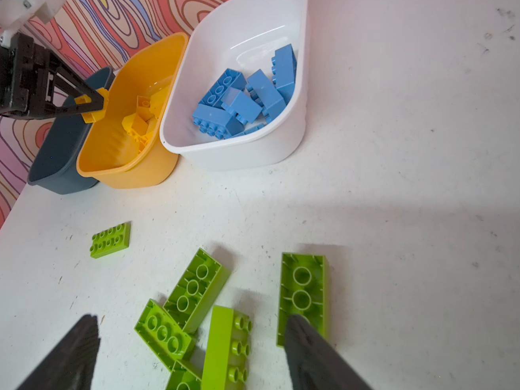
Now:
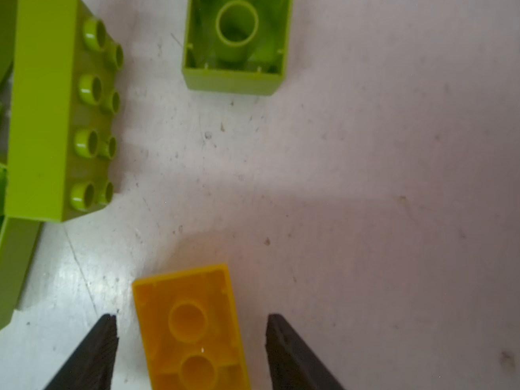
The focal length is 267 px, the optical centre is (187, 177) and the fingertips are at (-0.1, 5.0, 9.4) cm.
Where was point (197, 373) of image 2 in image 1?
out of view
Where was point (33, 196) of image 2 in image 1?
out of view
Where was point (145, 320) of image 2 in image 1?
out of view
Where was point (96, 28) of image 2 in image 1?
[240, 320]
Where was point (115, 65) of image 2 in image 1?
[248, 332]
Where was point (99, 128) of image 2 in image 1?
[239, 367]
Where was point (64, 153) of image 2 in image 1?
[224, 379]
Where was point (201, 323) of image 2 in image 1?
out of view
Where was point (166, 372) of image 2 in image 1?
out of view
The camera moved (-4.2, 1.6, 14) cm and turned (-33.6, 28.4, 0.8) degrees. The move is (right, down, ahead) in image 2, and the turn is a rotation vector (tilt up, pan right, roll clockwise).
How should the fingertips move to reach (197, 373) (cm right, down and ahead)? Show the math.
Same point in image 1: out of view, so can't triangulate
Depth by eye ≈ 8.8 cm
Right of the camera ≈ 0.4 cm
Down from the camera ≈ 6.0 cm
Offset = (right, down, depth) - fingertips = (0.4, 6.0, 8.8) - (-0.1, 5.0, 9.4) = (0.5, 1.0, -0.6) cm
If I closed now, would that point be between the fingertips? yes
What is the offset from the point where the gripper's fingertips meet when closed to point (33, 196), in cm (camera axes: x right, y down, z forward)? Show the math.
Same point in image 1: out of view, so can't triangulate
Depth by eye ≈ 8.0 cm
Right of the camera = (x - centre x) · depth / focal length = (33 - 187) · 8.0 / 267 = -4.6 cm
Down from the camera = (y - centre y) · depth / focal length = (196 - 177) · 8.0 / 267 = 0.6 cm
Offset = (right, down, depth) - fingertips = (-4.6, 0.6, 8.0) - (-0.1, 5.0, 9.4) = (-4.5, -4.4, -1.4) cm
If I closed now, would that point be between the fingertips? no
